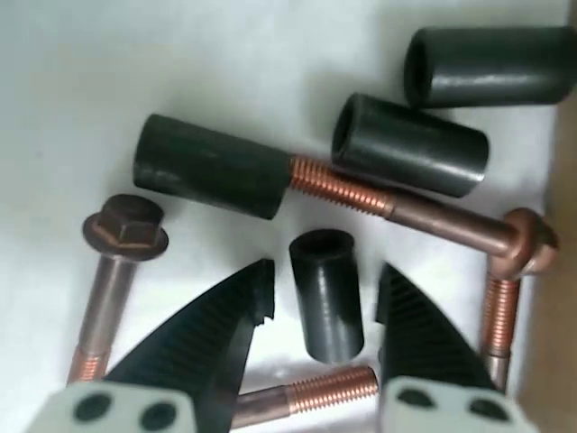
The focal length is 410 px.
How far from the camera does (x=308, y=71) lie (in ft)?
0.330

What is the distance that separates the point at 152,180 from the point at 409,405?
7.0cm

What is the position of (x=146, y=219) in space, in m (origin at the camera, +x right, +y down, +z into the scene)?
(-0.036, 0.001, 0.097)

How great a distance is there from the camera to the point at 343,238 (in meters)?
0.111

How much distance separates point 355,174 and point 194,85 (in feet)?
0.149

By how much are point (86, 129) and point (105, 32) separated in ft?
0.077

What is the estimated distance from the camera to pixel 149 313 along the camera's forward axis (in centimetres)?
12.1

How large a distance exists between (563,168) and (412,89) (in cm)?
5.1

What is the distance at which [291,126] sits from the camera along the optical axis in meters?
0.105

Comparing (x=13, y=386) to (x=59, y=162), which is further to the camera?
(x=13, y=386)

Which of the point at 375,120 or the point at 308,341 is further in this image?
the point at 308,341

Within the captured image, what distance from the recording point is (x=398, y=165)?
0.310 ft

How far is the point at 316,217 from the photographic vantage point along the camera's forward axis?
11.5 centimetres

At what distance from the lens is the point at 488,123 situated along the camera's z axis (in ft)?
0.357

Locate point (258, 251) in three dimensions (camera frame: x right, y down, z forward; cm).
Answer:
(-1.1, 1.0, 11.7)

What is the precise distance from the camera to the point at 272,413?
12.7 centimetres

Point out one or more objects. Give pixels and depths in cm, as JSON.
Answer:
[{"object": "short black cylindrical sleeve", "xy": [326, 311], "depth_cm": 10.5}]
